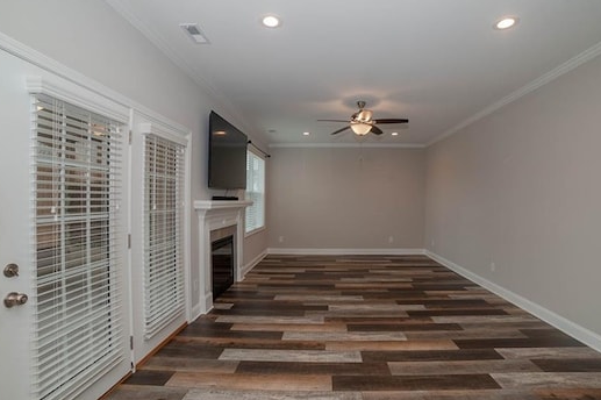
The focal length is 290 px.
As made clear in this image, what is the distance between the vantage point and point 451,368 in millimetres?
2340

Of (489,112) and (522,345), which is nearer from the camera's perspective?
(522,345)

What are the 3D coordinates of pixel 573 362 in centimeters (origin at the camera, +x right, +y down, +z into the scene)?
(236, 140, 236)

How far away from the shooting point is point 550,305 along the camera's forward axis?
3085 millimetres

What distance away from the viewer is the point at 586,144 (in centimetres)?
269

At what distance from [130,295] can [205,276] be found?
4.36 feet

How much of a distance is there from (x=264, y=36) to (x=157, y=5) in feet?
2.61

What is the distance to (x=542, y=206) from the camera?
10.6ft

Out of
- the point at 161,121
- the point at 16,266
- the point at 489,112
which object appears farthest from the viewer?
the point at 489,112

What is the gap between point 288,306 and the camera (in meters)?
3.79

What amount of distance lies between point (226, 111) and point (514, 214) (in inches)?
167

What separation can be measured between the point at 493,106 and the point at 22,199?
5.14m

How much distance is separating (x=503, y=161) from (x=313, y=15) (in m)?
3.41

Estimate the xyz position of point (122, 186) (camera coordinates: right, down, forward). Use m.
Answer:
(-1.31, -0.10, 2.26)

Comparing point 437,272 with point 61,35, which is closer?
point 61,35

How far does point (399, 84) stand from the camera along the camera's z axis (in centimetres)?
345

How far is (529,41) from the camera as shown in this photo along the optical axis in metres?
2.46

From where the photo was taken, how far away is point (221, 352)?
2.68m

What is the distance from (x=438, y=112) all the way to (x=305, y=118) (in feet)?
7.14

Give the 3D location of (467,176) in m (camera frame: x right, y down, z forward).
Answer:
(3.01, -0.42, 5.06)

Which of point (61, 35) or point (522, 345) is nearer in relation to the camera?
point (61, 35)

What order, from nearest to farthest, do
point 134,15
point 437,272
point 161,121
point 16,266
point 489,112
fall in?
point 16,266 < point 134,15 < point 161,121 < point 489,112 < point 437,272

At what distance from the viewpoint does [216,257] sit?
13.4ft
